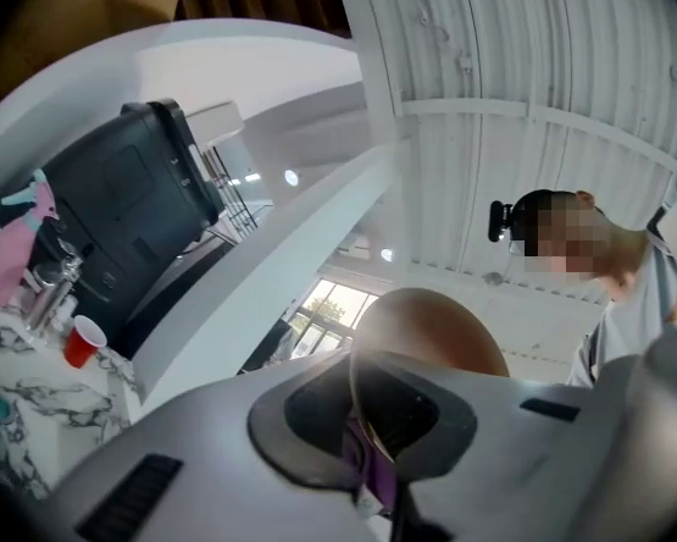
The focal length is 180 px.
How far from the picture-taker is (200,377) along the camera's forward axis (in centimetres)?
42.5

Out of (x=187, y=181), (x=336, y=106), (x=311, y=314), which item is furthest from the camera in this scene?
(x=311, y=314)

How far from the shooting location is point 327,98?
7.570ft

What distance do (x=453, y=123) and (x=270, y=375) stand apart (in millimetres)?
1824

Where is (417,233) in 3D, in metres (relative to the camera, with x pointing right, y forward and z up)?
(0.948, 2.063, 0.444)

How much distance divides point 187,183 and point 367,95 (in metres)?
1.379

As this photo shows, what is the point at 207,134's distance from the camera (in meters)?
1.101

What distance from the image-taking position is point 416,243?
7.156 ft

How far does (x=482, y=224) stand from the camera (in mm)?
1515

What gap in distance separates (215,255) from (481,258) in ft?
8.080

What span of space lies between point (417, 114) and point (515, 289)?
2.256m

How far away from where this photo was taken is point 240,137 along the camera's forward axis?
381.3 cm

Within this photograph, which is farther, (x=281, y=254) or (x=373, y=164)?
(x=373, y=164)

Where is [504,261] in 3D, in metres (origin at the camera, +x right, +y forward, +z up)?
(1.861, 1.624, 0.080)

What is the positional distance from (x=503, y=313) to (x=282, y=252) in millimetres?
3065

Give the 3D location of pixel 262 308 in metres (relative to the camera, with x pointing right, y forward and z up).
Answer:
(-0.242, 0.573, -0.120)

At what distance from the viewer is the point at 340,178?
0.879 meters

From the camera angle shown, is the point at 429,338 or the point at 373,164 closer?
the point at 429,338

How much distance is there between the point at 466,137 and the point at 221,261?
1.846 m

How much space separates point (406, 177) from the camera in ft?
4.977

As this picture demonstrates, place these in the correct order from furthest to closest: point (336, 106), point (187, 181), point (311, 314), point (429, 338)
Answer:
point (311, 314)
point (336, 106)
point (187, 181)
point (429, 338)

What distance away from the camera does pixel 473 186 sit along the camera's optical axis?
1.323m
